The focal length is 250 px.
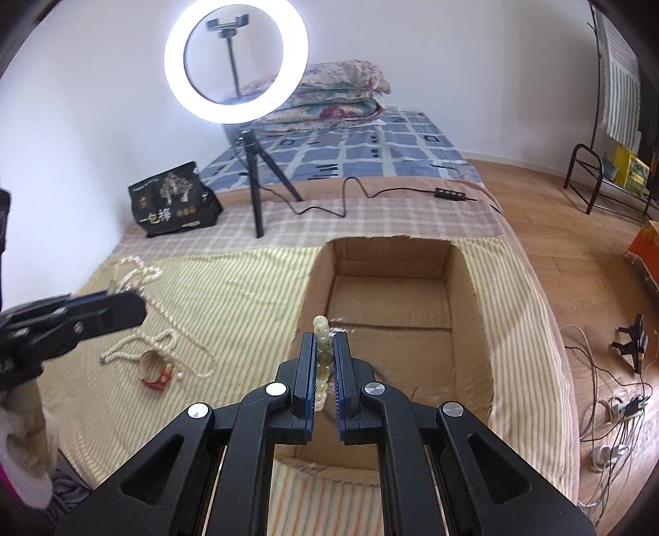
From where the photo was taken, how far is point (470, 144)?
1.31 meters

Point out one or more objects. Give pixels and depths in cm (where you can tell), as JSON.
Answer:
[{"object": "bangle", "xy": [159, 377]}, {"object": "necklace", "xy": [159, 342]}, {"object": "black tripod", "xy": [253, 181], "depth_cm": 43.2}, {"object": "pale beaded bracelet", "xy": [322, 350]}, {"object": "black snack bag", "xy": [175, 204], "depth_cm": 49.0}, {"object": "wooden floor", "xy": [577, 231]}]

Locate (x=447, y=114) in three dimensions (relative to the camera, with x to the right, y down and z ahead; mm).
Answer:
(765, -993, 1217)

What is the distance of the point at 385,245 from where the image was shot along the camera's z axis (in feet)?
1.01

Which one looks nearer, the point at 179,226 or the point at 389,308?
the point at 389,308

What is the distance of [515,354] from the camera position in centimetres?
22.6

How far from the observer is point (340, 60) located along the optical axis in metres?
1.10

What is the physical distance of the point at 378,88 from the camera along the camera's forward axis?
83.9 cm

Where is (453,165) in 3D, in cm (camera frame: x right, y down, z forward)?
(37.7, -32.0, 62.6)

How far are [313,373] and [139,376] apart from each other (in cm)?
34.2

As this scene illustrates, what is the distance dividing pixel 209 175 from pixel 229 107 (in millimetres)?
571

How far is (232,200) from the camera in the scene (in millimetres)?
591

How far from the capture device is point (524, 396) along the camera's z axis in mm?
191

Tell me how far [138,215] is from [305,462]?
2.086 feet

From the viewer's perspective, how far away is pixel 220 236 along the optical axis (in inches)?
18.97

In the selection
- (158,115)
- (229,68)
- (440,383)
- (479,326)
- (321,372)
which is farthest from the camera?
(229,68)

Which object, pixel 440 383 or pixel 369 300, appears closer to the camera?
pixel 440 383

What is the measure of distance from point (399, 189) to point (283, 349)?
40.9cm
